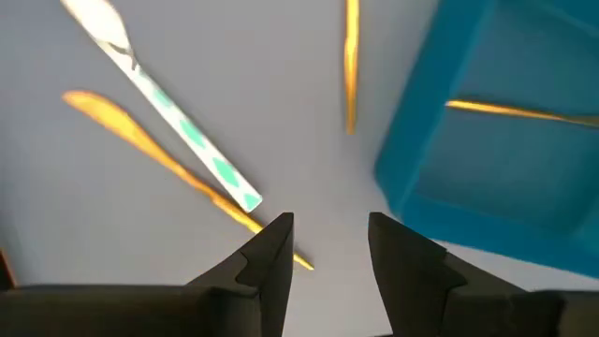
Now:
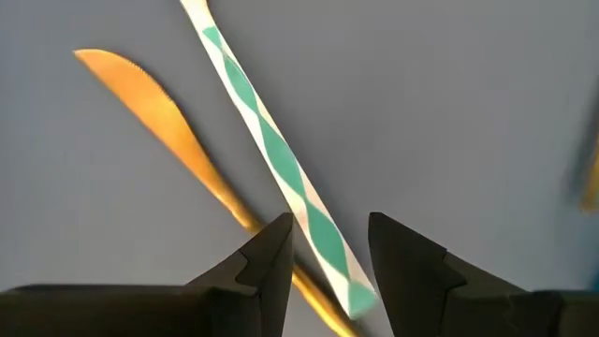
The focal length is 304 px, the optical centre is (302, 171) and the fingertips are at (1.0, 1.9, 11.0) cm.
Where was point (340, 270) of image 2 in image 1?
[234, 185]
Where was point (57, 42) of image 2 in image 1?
[46, 89]
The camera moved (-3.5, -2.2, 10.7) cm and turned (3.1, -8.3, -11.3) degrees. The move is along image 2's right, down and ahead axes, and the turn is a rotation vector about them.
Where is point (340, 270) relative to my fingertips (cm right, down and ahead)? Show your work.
Same point in image 1: (234, 185)
Lens distortion: small
Without the rotation = (234, 185) rotated by (-3.1, 8.3, 11.3) degrees = (276, 192)
Parallax in y = 192 - 270 = -78 px
Pixels from centre = 192 - 171 = 21 px
Depth = (focal length * move down - pixels from centre * move ahead) / parallax = (304 * (-2.2) - 21 * 10.7) / (-78) = (-668.8 - 224.7) / (-78) = -893.5 / (-78) = 11.5 cm
Right of the camera = (x - centre x) * depth / focal length = (340 - 302) * 11.5 / 304 = 1.4 cm
Down from the camera = (y - centre y) * depth / focal length = (270 - 171) * 11.5 / 304 = 3.7 cm
From the fingertips = (right, down, depth) - fingertips = (1.4, 3.7, 11.5) - (1.0, 1.9, 11.0) = (0.4, 1.8, 0.5) cm
Between the fingers? no
